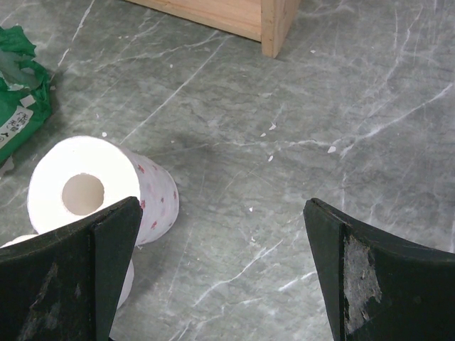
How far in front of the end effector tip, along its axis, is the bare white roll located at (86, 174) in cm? 7.2 centimeters
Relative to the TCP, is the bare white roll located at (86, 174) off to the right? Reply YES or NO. NO
